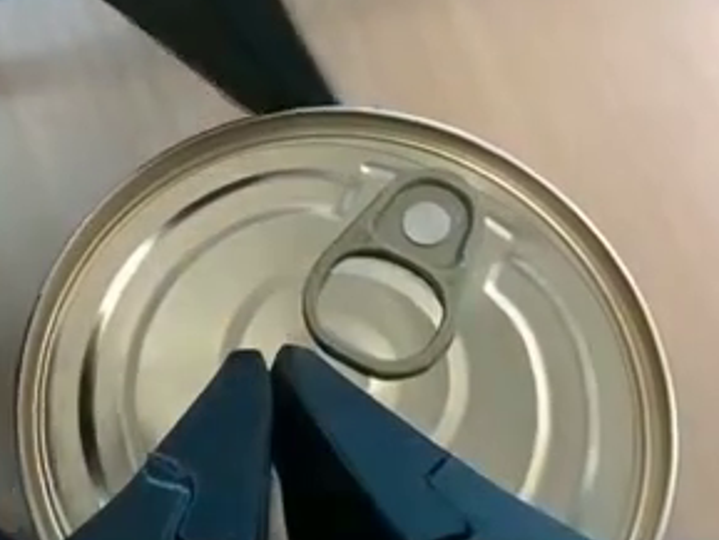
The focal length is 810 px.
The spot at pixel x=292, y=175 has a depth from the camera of 13 cm.
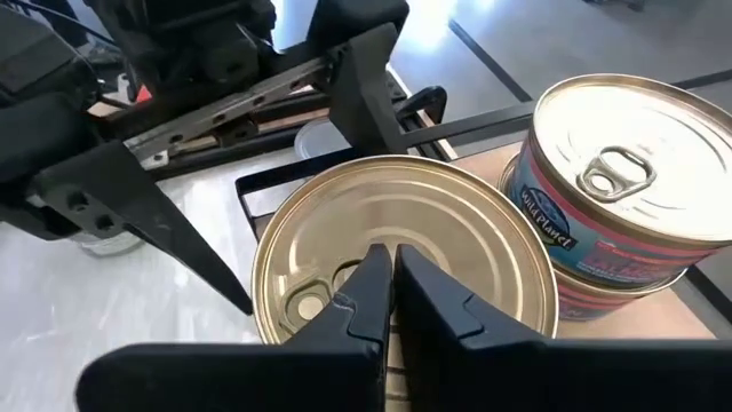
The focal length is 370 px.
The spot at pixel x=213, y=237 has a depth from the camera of 33 cm.
